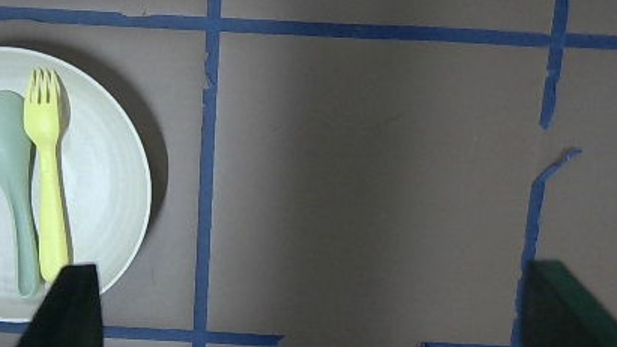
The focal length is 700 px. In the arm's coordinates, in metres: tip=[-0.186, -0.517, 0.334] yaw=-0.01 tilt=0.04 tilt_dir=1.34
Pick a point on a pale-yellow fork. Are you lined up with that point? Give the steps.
Pale-yellow fork: at (47, 173)
Spot straight below the gripper: (282, 85)
Offset right in the image ≈ -0.164 m
Offset up in the image ≈ -0.059 m
Image right, in the arm's axes = (cos(yaw), sin(yaw)) = (cos(-0.01), sin(-0.01)) = (1.000, -0.010)
Image up, in the arm's axes = (-sin(yaw), cos(yaw)) = (0.010, 1.000)
Move = offset right × image right + offset up × image up = -0.164 × (1.000, -0.010) + (-0.059) × (0.010, 1.000) = (-0.165, -0.057) m
New position = tip + move = (-0.186, -0.517) + (-0.165, -0.057) = (-0.351, -0.574) m
Length of the move = √((-0.165)² + (-0.057)²) = 0.175 m
Lined up (within 0.02 m)? 0.175 ≥ 0.02, so no
